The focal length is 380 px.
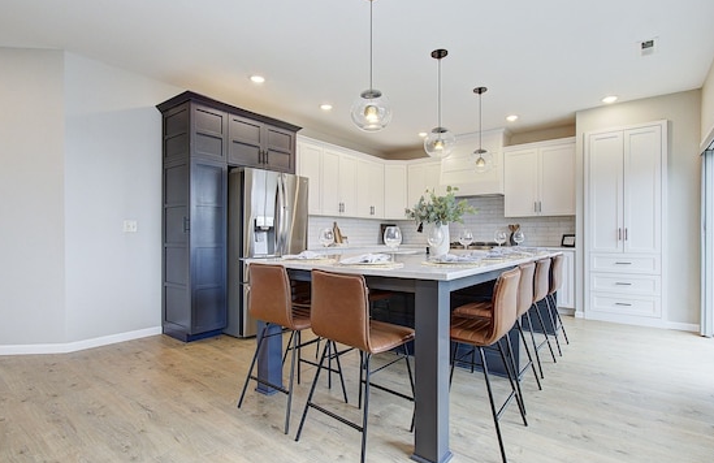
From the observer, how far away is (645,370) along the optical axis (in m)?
2.94

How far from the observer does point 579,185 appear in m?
4.92

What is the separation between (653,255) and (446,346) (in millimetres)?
4030

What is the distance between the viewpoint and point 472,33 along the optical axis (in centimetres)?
312

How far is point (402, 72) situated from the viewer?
3858mm

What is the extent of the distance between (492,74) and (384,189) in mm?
3004

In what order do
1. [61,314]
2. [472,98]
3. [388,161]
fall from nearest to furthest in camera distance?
[61,314] < [472,98] < [388,161]

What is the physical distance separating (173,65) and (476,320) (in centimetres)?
357

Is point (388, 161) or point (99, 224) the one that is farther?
point (388, 161)

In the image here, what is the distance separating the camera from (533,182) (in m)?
5.44

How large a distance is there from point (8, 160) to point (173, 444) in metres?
3.13

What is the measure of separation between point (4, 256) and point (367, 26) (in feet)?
12.1

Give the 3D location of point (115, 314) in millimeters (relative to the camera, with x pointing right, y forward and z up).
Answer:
(-2396, 3745, -823)

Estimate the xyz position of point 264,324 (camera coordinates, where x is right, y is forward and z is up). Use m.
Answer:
(-0.59, 2.42, -0.60)

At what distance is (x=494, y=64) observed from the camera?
3687 mm

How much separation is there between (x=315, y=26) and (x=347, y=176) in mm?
3004

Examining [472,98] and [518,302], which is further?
[472,98]

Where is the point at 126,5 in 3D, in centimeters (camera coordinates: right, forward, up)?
(-163, 277, 160)

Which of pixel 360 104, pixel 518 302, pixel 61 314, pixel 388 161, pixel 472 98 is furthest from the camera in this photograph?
pixel 388 161

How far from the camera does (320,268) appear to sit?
197 centimetres

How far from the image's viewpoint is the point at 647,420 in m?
2.12

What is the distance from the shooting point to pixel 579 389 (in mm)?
2564
